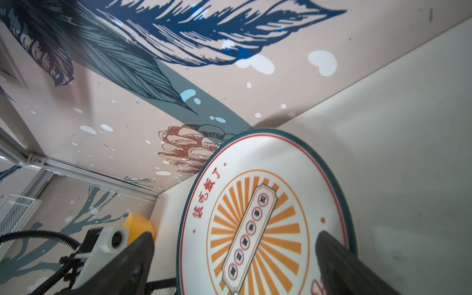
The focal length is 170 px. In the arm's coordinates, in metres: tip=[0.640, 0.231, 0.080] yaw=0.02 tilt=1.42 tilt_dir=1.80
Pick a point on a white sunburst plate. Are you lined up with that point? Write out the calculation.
White sunburst plate: pixel (266, 197)
Going straight down, the gripper lands at: (292, 257)
Offset right in the picture ≈ -0.007 m
Offset up in the picture ≈ 0.045 m
Picture right, in the arm's axes = (cos(yaw), sin(yaw)) = (cos(0.02), sin(0.02)) = (1.000, 0.020)
Picture up, in the arm's axes = (-sin(yaw), cos(yaw)) = (-0.020, 1.000)
Move = offset right × picture right + offset up × picture up = -0.007 × (1.000, 0.020) + 0.045 × (-0.020, 1.000) = (-0.008, 0.045) m
Goal = tip + move = (0.640, 0.231) + (-0.008, 0.045) = (0.632, 0.276) m
Length of the move = √((-0.008)² + 0.045²) = 0.046 m
Lined up (within 0.02 m)? 0.046 ≥ 0.02, so no
